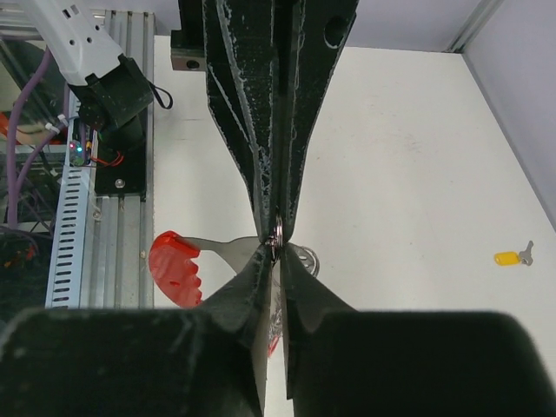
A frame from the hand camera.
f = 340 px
lateral delta fingertips to the red strip @ (174, 268)
I need it in metres. Left by 0.056 m
the depth at the red strip @ (174, 268) in metres? 0.183 m
